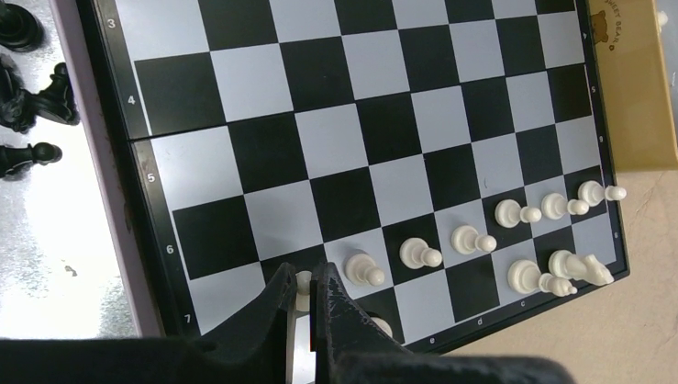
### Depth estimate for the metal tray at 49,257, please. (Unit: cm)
16.4

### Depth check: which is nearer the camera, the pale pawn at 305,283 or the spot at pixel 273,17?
pale pawn at 305,283

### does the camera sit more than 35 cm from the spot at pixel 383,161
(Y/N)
N

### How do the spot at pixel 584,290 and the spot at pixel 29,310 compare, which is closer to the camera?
spot at pixel 29,310

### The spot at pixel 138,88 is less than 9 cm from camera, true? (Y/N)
N

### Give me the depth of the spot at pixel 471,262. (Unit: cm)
21.8

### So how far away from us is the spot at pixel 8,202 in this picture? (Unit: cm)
16.0

